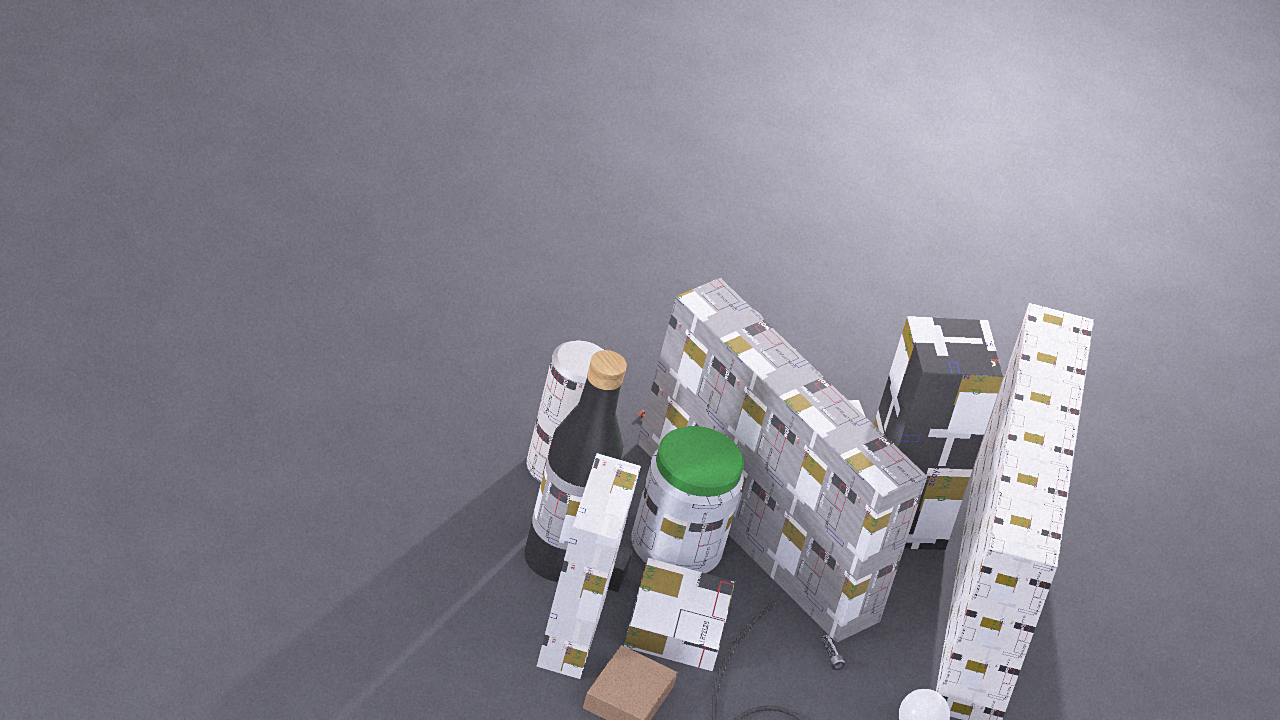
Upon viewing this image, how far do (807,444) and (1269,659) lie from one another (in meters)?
0.475

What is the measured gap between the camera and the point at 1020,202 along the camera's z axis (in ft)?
14.847

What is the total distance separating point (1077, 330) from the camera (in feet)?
13.429

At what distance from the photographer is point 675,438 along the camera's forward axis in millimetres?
4023

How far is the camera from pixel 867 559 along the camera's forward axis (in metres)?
3.979

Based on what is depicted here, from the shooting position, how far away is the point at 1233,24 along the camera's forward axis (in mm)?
4799

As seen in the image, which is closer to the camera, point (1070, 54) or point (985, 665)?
point (985, 665)

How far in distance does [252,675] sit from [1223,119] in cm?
129.6

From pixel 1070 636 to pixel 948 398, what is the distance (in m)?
0.249

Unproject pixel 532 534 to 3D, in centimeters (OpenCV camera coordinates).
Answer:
(-9.1, 14.8, 402.2)

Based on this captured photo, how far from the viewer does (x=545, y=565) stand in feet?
13.200

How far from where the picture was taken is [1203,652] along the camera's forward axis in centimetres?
412.1

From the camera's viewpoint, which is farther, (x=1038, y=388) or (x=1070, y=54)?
(x=1070, y=54)

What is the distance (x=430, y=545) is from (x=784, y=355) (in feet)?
1.123

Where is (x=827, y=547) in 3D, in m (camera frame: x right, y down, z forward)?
(0.159, 0.159, 4.007)

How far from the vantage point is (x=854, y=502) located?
395.7cm

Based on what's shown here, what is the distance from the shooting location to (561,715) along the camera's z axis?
3.920 m

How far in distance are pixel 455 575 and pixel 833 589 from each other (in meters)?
0.321

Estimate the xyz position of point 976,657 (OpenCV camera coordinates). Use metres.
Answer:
(0.281, 0.248, 3.954)

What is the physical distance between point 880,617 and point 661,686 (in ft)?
0.767
